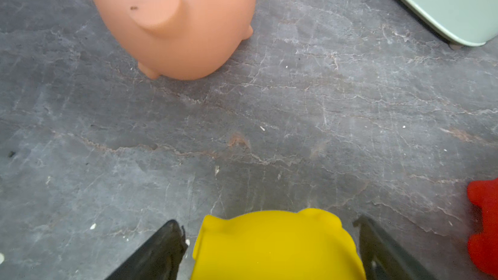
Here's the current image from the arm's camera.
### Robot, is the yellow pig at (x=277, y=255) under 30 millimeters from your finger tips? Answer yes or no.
yes

